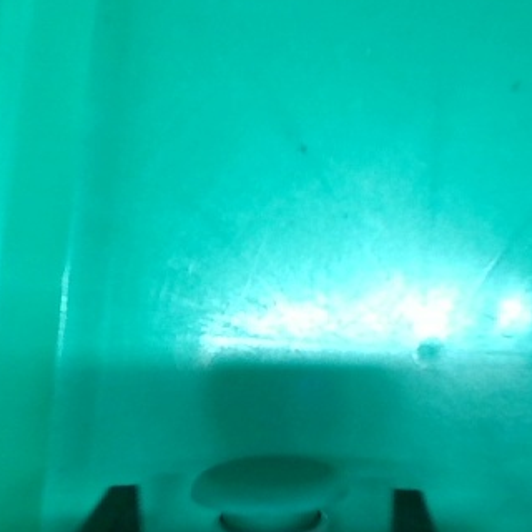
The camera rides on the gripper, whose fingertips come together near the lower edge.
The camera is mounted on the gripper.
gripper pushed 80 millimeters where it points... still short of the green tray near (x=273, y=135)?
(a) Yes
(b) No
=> b
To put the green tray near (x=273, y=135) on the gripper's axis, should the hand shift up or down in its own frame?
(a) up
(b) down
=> a
